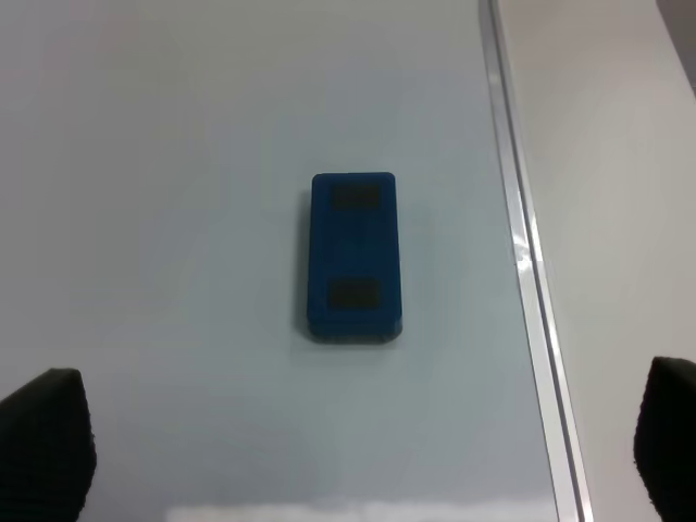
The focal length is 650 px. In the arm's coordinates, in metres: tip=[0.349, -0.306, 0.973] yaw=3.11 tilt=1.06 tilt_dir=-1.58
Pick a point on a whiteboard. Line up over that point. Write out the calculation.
Whiteboard: at (164, 163)
Going straight down, the gripper lands: below the image
Error right in the image ≈ -0.144 m
Error up in the image ≈ 0.302 m
Image right, in the arm's axes = (cos(yaw), sin(yaw)) = (cos(3.11), sin(3.11)) = (-1.000, 0.032)
Image up, in the arm's axes = (-sin(yaw), cos(yaw)) = (-0.032, -1.000)
Move = error right × image right + error up × image up = -0.144 × (-1.000, 0.032) + 0.302 × (-0.032, -1.000) = (0.134, -0.307) m
Target = tip + move = (0.349, -0.306) + (0.134, -0.307) = (0.483, -0.613) m
Distance to move = √(0.134² + (-0.307)²) = 0.335 m
Lined up before the move (within 0.02 m)? 0.335 ≥ 0.02, so no
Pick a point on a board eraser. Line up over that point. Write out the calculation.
Board eraser: at (356, 258)
Going straight down, the gripper lands: below the image
Error right in the image ≈ -0.006 m
Error up in the image ≈ 0.189 m
Image right, in the arm's axes = (cos(yaw), sin(yaw)) = (cos(3.11), sin(3.11)) = (-1.000, 0.032)
Image up, in the arm's axes = (-sin(yaw), cos(yaw)) = (-0.032, -1.000)
Move = error right × image right + error up × image up = -0.006 × (-1.000, 0.032) + 0.189 × (-0.032, -1.000) = (0.000, -0.189) m
Target = tip + move = (0.349, -0.306) + (0.000, -0.189) = (0.349, -0.495) m
Distance to move = √(0.000² + (-0.189)²) = 0.189 m
Lined up before the move (within 0.02 m)? 0.189 ≥ 0.02, so no
